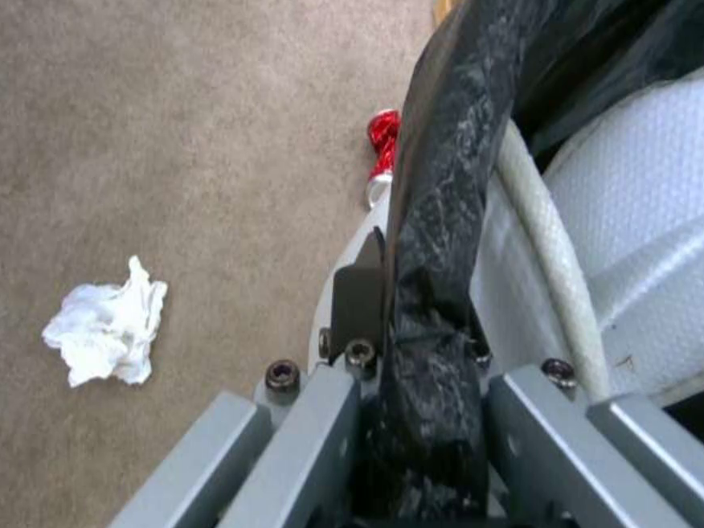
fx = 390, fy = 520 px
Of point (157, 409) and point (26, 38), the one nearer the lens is point (157, 409).
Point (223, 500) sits 7.2 cm from the camera.
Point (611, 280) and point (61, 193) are 50.3 cm apart.
